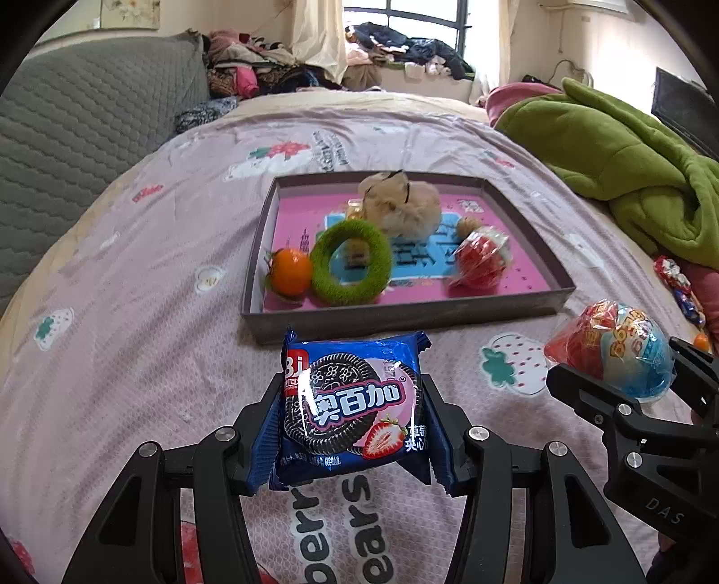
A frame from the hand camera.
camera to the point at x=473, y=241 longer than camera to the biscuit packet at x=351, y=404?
Yep

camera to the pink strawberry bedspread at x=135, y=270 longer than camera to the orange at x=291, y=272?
Yep

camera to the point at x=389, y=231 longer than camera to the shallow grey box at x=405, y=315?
Yep

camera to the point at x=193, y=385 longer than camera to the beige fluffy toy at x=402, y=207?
Nope

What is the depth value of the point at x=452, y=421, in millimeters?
~84 mm

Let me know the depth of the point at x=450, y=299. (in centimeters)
~19.4 cm

